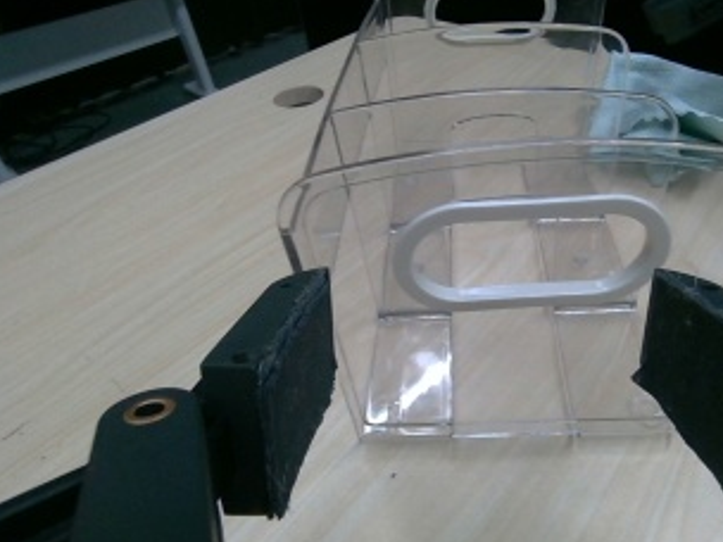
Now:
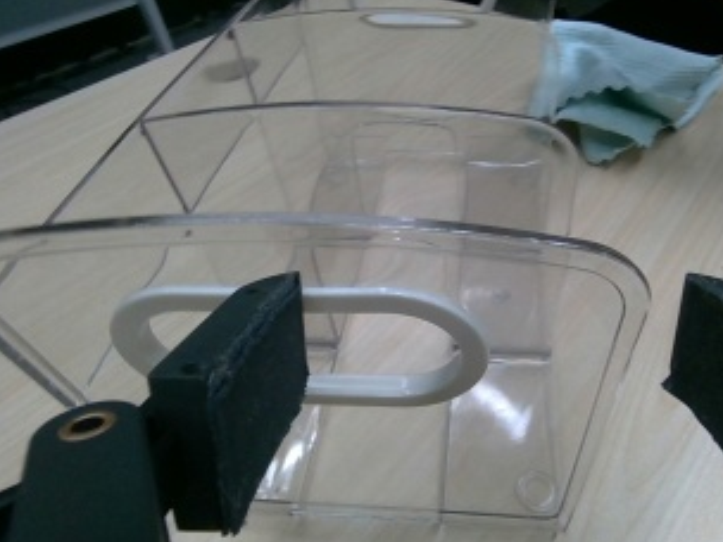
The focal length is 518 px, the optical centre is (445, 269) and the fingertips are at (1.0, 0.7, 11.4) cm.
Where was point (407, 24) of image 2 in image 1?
[478, 40]
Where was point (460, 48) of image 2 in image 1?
[524, 67]
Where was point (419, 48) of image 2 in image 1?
[487, 67]
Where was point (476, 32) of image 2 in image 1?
[539, 48]
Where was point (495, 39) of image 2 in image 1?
[556, 57]
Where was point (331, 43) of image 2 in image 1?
[410, 63]
